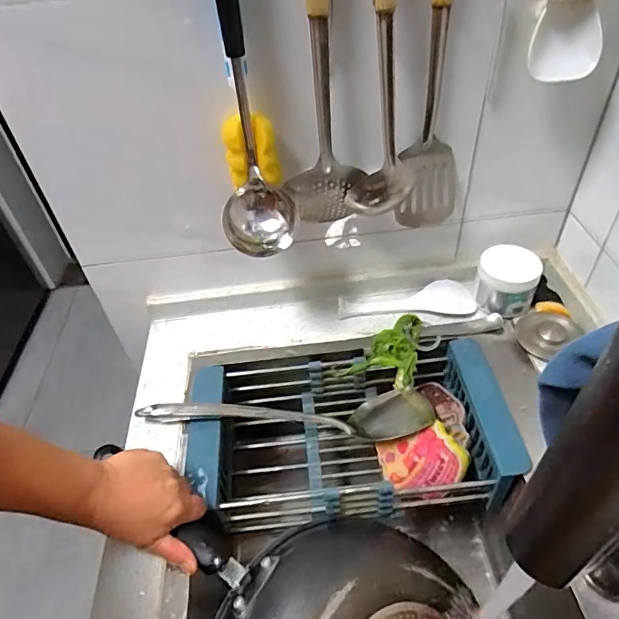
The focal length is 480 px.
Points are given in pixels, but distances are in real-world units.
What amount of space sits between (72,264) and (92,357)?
0.450m

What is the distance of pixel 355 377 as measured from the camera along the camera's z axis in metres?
0.671

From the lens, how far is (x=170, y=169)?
72.2 centimetres

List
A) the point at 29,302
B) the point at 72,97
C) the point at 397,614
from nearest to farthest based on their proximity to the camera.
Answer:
1. the point at 397,614
2. the point at 72,97
3. the point at 29,302

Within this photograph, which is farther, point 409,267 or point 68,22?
point 409,267

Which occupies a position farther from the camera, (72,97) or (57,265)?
(57,265)

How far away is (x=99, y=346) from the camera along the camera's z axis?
77.29 inches

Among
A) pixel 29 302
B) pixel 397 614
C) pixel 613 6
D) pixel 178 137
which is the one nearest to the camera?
pixel 397 614

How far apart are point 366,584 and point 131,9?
1.905 ft

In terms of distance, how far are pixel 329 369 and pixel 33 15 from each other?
0.505m

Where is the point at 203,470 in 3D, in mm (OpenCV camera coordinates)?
(-122, 185, 551)

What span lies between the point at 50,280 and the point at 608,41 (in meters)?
2.062

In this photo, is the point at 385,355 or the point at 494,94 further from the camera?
the point at 385,355

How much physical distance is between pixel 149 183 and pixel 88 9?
30.3 centimetres

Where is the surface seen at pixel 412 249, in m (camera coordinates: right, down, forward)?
(0.146, -0.086, 0.683)

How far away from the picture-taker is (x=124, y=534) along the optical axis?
0.438 m

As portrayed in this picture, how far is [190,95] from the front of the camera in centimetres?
58.9

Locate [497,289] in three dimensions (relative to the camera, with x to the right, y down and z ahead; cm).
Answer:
(26.3, -2.8, 66.6)

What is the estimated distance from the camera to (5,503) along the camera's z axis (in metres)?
0.380

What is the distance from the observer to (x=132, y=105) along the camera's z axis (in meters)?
0.592

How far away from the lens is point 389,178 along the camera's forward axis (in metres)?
0.533

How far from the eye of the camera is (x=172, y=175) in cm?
73.3

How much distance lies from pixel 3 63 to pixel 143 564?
537mm
